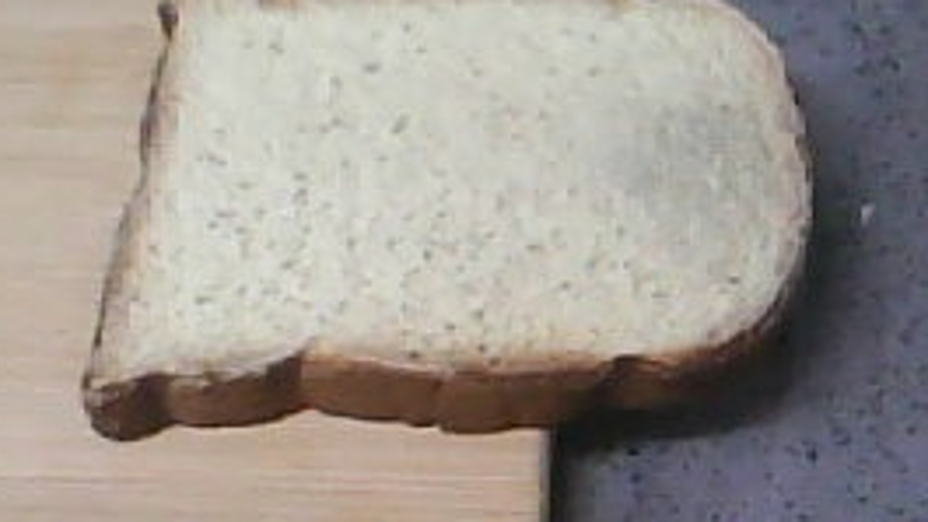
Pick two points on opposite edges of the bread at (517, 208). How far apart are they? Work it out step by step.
Real size: about 13.6 cm
Endpoints: (126, 212), (808, 206)
Apparent size = sqrt((808 - 126)^2 + (212 - 206)^2) = 682 px
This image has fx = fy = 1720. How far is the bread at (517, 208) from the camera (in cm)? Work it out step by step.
Depth = focal length * real size / apparent size = 1720 * 13.6 / 682 = 34.3 cm
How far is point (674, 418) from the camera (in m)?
0.348
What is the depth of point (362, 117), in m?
0.358
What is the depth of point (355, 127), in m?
0.357
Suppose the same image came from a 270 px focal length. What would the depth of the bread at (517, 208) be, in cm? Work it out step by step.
Depth = focal length * real size / apparent size = 270 * 13.6 / 682 = 5.4 cm
